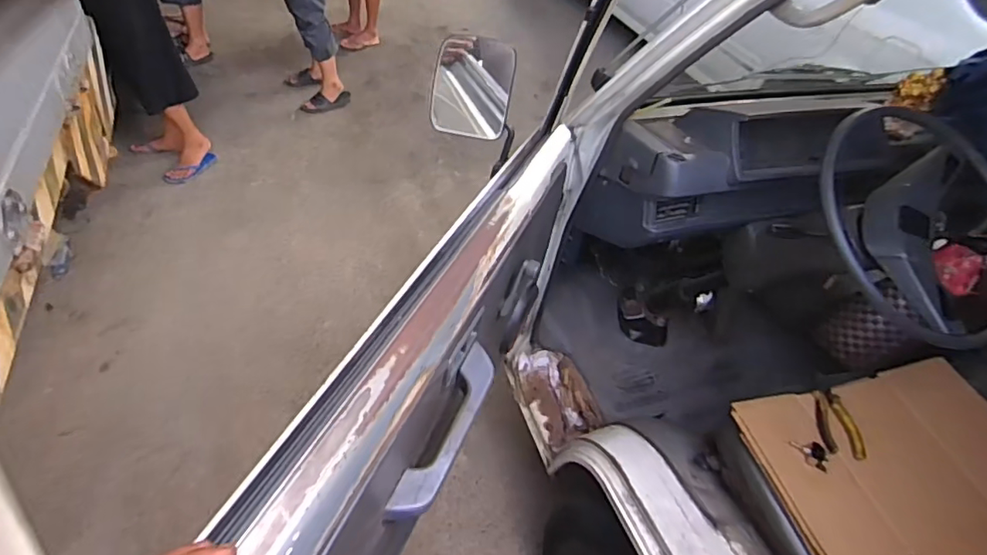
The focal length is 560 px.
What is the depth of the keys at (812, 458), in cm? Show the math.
Edges: (789, 443), (827, 468)
Physical size ~ 7.3 cm
Apparent size = sqrt((827 - 789)**2 + (468 - 443)**2) = 45 px
Distance from the camera = focal length * physical size / apparent size = 560 * 7.3 / 45 = 90.8 cm
